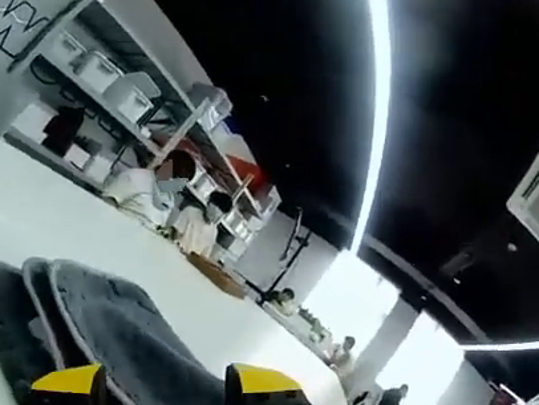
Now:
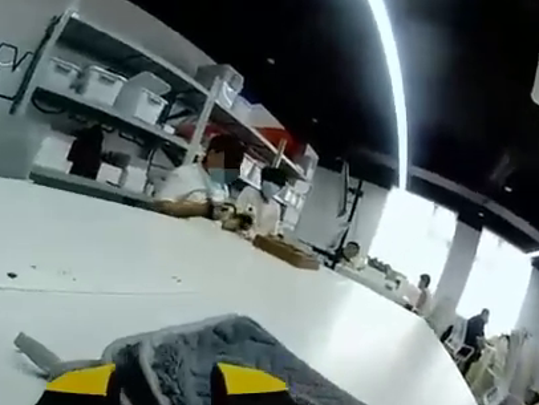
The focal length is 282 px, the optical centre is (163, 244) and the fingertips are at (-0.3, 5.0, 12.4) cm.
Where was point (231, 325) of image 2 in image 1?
[124, 285]
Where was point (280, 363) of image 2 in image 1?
[155, 326]
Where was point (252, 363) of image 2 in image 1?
[132, 316]
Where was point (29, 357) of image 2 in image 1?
out of view
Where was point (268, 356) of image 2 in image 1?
[148, 319]
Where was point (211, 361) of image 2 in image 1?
[101, 301]
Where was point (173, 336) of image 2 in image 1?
[77, 268]
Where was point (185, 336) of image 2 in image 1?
[85, 272]
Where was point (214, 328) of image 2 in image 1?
[110, 279]
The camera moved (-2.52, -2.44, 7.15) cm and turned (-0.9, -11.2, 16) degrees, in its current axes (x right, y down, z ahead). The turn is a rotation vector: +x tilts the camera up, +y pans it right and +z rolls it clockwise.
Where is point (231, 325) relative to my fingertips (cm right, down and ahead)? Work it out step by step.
Match in image 1: (124, 285)
Lens distortion: too large to triangulate
Depth ≈ 20.8 cm
Right of the camera ≈ 5.3 cm
Down from the camera ≈ 6.3 cm
From the fingertips = (right, down, depth) − fingertips = (5.3, 6.3, 20.8) − (-0.3, 5.0, 12.4) = (5.6, 1.3, 8.4) cm
Is that point where the fingertips would close? no
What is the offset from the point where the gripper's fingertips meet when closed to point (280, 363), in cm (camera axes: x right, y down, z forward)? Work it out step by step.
Match in image 1: (155, 326)
Lens distortion: too large to triangulate
Depth ≈ 19.2 cm
Right of the camera ≈ 9.2 cm
Down from the camera ≈ 9.2 cm
From the fingertips = (right, down, depth) − fingertips = (9.2, 9.2, 19.2) − (-0.3, 5.0, 12.4) = (9.5, 4.2, 6.8) cm
Is that point where the fingertips would close? no
